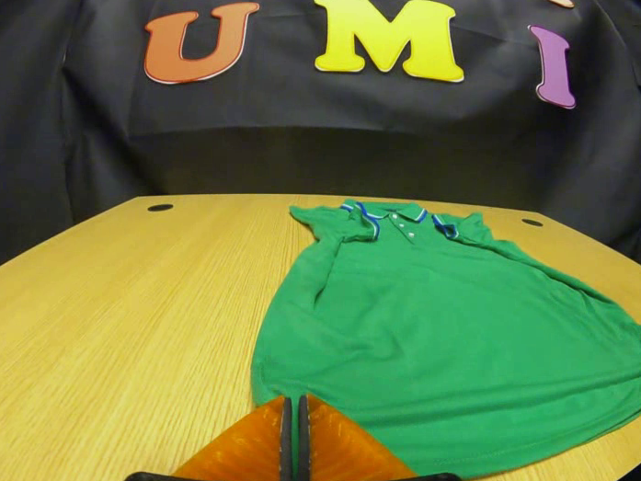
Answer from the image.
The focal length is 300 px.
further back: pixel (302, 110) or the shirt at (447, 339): pixel (302, 110)
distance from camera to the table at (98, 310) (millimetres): 216
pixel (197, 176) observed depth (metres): 0.61
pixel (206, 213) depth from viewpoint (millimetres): 489
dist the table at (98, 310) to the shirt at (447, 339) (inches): 12
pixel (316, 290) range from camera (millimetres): 272
